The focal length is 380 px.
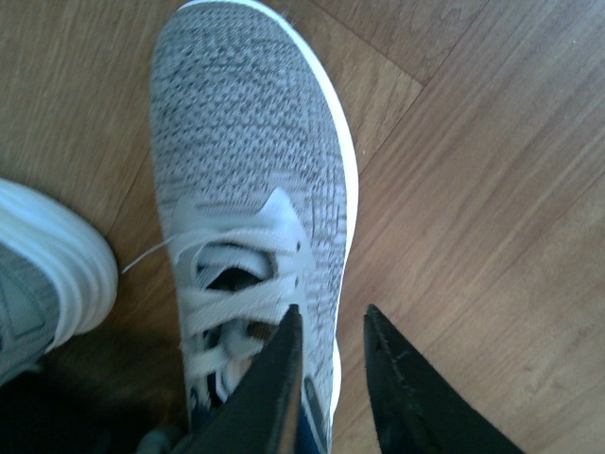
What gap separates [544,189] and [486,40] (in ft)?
0.293

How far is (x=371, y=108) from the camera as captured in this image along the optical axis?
0.201 metres

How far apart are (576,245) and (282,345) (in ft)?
0.726

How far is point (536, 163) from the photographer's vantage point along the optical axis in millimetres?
208

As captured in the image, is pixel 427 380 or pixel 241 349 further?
pixel 241 349

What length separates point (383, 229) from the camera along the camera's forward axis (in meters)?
0.228

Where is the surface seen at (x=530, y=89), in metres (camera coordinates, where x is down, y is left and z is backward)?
(-0.075, -0.120, -0.196)

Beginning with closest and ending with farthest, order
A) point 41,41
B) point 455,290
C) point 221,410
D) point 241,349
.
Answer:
point 221,410, point 241,349, point 41,41, point 455,290

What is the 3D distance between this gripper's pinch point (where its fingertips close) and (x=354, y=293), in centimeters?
14.7

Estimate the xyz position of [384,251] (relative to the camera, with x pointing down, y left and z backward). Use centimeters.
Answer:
(1.2, -5.0, -23.3)

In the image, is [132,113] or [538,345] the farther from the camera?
[538,345]

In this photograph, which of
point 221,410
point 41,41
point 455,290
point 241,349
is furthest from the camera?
point 455,290

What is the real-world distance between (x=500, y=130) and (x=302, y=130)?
0.119 metres

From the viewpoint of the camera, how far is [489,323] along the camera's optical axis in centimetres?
24.7

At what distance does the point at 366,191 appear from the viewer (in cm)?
22.0

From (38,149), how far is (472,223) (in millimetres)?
254

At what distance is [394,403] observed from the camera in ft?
0.240

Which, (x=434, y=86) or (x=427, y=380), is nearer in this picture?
(x=427, y=380)

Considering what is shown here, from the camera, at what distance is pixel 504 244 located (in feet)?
0.741

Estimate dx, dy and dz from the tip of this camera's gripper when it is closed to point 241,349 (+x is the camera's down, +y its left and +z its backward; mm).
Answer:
(15, 27, -20)

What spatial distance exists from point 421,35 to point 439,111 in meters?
0.039

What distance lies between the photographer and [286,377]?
0.238 ft

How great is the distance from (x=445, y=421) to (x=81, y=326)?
0.703 feet

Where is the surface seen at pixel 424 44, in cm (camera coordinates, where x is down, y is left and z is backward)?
(-9.5, -6.2, -19.0)

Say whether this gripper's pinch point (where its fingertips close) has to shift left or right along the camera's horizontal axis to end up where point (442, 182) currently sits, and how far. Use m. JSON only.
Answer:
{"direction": "right", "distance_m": 0.072}

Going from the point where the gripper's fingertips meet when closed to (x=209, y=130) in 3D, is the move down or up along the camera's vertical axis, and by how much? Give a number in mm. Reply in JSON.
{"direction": "up", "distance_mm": 61}

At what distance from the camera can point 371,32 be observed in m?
0.188
